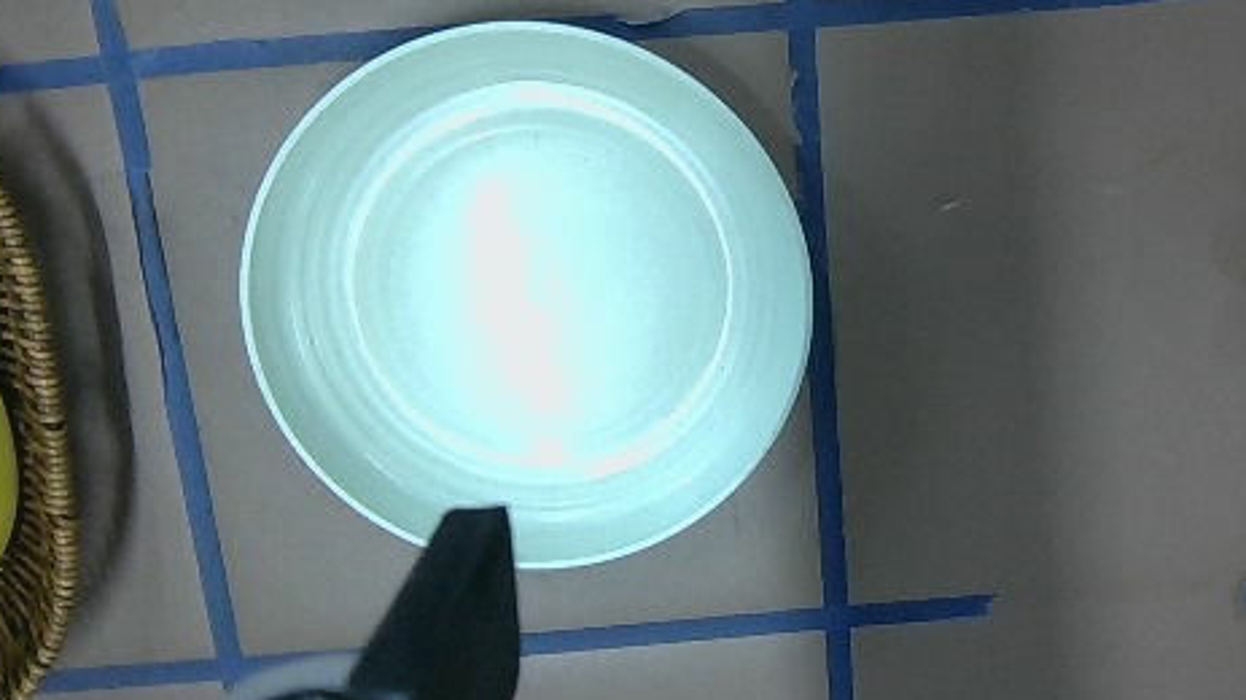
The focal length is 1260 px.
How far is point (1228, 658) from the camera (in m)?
0.51
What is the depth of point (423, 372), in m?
0.46
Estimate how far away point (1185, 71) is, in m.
0.45
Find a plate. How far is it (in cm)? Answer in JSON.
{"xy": [523, 262], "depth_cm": 45.3}
